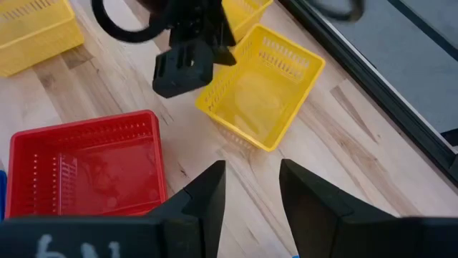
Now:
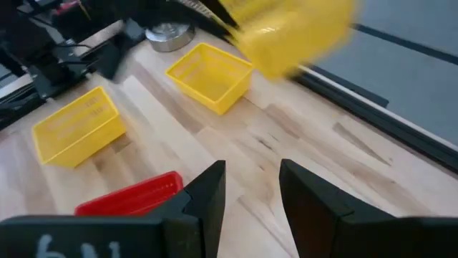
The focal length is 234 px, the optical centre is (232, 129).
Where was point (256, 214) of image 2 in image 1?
[235, 170]
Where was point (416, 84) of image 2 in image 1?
[395, 54]
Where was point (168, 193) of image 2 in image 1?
[138, 132]
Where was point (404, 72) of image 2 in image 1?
[388, 39]
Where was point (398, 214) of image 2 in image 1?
[371, 190]
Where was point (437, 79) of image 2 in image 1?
[414, 54]
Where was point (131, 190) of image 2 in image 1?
[91, 124]
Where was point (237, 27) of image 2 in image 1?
moved
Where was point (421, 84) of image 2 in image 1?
[399, 55]
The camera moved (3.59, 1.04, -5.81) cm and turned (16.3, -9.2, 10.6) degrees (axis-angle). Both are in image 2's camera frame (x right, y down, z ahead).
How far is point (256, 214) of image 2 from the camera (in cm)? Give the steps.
In image 1: (235, 170)
Lens distortion: small
Without the rotation = (235, 170) rotated by (-16.3, 9.2, -10.6) degrees = (290, 240)
Parallax in x = 290 - 256 = 34 px
Pixels from centre = 290 - 232 = 58 px
Depth = (focal length × move right - pixels from centre × move ahead) / parallax = (234 × 3.59 - 58 × (-5.81)) / 34 = (840.06 - (-336.98)) / 34 = 1177.04 / 34 = 34.6 cm
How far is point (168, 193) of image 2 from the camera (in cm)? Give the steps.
In image 1: (138, 132)
Lens distortion: small
Without the rotation = (138, 132) rotated by (-16.3, 9.2, -10.6) degrees = (184, 213)
Parallax in y = 213 - 193 = 20 px
Pixels from centre = 213 - 129 = 84 px
Depth = (focal length × move down - pixels from centre × move ahead) / parallax = (234 × 1.04 - 84 × (-5.81)) / 20 = (243.36 - (-488.04)) / 20 = 731.4 / 20 = 36.6 cm
